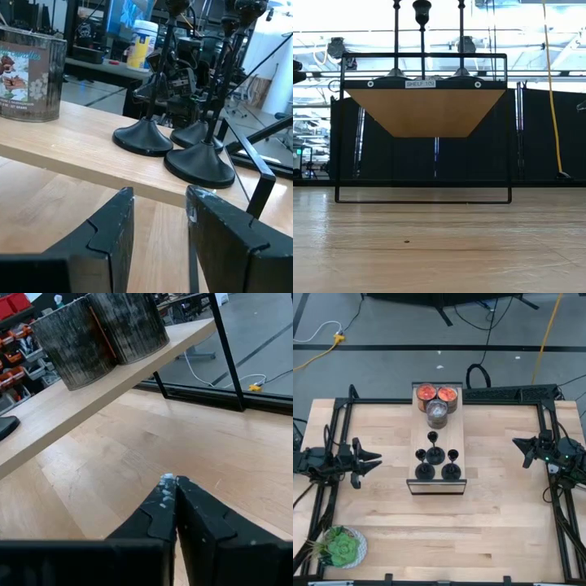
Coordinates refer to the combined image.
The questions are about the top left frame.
Does the holders at [202, 163] appear on the right-hand side relative to the gripper? (yes/no) Yes
From the tips of the fingers, how far forward along the approach axis is the holders at [202, 163], in inches? Write numbers in words. Five inches
